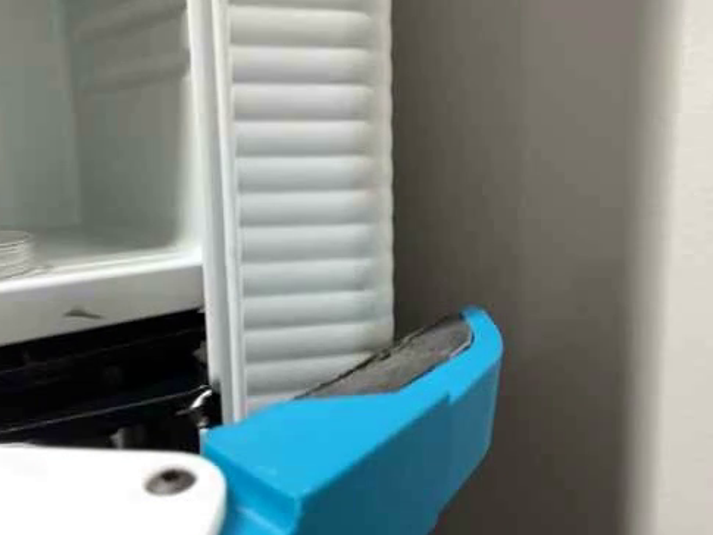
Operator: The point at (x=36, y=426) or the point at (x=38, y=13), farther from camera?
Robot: The point at (x=38, y=13)
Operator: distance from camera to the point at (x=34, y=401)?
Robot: Roughly 39.1cm
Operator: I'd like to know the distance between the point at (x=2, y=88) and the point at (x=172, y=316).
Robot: Roughly 32.4cm
